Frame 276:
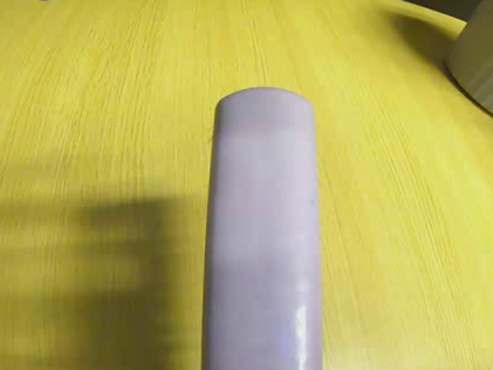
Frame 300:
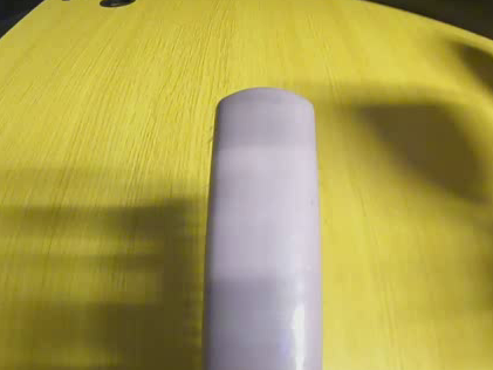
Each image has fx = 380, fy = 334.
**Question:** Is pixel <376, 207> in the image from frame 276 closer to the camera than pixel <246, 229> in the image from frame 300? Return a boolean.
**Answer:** false

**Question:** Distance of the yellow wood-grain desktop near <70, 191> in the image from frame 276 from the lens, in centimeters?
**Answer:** 24.9 centimeters

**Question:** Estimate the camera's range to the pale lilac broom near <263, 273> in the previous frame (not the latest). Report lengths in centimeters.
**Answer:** 10.8 centimeters

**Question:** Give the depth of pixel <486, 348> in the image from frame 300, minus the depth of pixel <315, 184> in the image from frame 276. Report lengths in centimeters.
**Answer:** 7.1 centimeters

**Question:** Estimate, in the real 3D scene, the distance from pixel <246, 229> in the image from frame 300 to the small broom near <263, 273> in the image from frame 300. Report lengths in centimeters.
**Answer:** 1.7 centimeters

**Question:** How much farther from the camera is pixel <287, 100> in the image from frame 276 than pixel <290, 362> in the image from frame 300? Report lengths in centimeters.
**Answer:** 4.4 centimeters

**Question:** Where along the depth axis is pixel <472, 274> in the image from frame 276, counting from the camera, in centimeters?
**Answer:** 27.0 centimeters

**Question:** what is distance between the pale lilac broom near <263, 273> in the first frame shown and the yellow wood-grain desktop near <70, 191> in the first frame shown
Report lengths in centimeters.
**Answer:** 19.5 centimeters

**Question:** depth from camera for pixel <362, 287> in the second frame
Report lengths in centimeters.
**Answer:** 22.3 centimeters

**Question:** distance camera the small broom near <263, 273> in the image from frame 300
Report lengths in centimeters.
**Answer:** 10.8 centimeters

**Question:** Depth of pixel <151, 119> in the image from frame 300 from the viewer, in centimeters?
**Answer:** 29.8 centimeters

